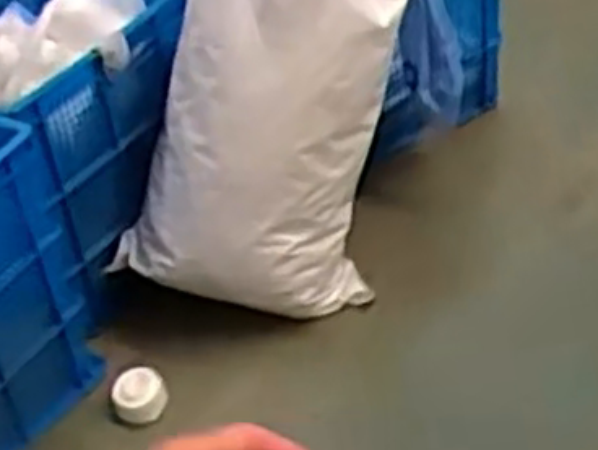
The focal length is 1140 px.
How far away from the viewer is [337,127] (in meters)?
1.890

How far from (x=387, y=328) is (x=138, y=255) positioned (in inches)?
17.59

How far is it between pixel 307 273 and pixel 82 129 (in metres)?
0.443

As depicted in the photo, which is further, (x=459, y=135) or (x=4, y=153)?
(x=459, y=135)

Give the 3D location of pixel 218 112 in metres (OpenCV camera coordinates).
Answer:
(-0.131, -0.183, 1.863)

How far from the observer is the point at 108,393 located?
1879 mm

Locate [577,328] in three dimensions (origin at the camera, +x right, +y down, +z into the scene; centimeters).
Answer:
(48.9, 18.3, 197.7)

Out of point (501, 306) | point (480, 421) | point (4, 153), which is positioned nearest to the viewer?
point (4, 153)

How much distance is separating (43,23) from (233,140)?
382 mm

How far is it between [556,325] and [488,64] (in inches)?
23.19

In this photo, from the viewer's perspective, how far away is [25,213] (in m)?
1.719

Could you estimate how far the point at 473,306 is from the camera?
205.9 cm

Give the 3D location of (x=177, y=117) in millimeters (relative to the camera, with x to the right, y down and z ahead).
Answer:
(-201, -178, 1905)

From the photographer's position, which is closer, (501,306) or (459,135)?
(501,306)

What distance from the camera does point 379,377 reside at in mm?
1936

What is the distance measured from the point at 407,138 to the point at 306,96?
0.511 m

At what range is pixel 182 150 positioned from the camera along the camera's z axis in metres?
1.904

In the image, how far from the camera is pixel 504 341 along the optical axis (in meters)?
1.988

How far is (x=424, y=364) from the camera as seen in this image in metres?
1.957

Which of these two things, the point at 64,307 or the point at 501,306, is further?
the point at 501,306

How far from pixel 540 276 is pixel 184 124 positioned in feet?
2.310

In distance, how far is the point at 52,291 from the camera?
5.919ft

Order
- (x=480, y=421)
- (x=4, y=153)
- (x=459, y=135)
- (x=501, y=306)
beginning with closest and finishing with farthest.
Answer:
1. (x=4, y=153)
2. (x=480, y=421)
3. (x=501, y=306)
4. (x=459, y=135)
